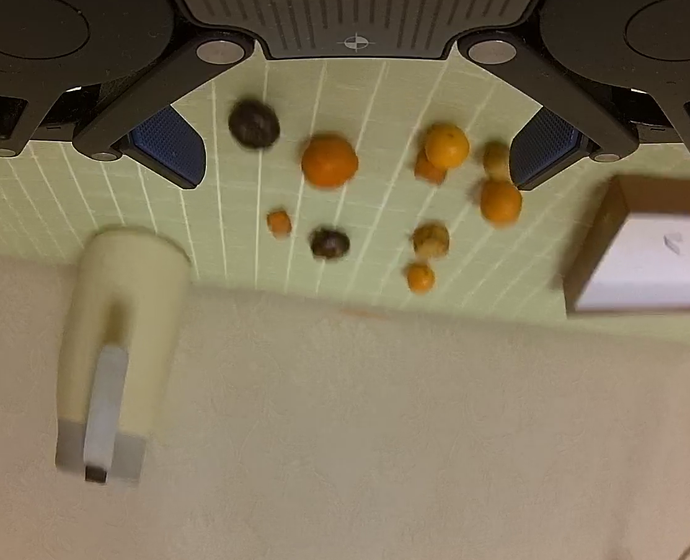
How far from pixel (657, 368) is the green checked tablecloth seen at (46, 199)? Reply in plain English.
The green checked tablecloth seen at (46, 199) and pixel (657, 368) are 94.6 cm apart.
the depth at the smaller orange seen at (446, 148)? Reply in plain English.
The distance between the lens and the smaller orange seen at (446, 148) is 31.8 cm.
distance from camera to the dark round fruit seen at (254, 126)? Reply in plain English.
The dark round fruit seen at (254, 126) appears at a camera distance of 31.1 cm.
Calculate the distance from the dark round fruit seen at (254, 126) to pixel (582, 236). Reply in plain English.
A string stretched from the dark round fruit seen at (254, 126) to pixel (582, 236) would measure 34.0 cm.
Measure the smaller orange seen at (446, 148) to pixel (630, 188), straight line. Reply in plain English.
The vector from the smaller orange seen at (446, 148) to pixel (630, 188) has a length of 17.1 cm.
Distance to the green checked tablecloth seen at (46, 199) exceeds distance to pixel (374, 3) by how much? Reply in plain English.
The camera's distance to the green checked tablecloth seen at (46, 199) is greater than its distance to pixel (374, 3) by 37.7 cm.
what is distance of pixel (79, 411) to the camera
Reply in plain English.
Relative to the camera, pixel (79, 411) sits at a depth of 38.2 cm.
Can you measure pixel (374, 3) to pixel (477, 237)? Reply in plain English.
Measured in 3D, the distance from pixel (374, 3) to pixel (477, 237) is 42.9 cm.
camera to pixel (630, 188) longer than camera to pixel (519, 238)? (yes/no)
No
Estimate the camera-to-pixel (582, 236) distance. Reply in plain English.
From the viewpoint of this photo, pixel (582, 236) is 43.6 cm away.
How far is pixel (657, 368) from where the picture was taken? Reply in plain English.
In camera coordinates, pixel (657, 368) has a depth of 67.5 cm.
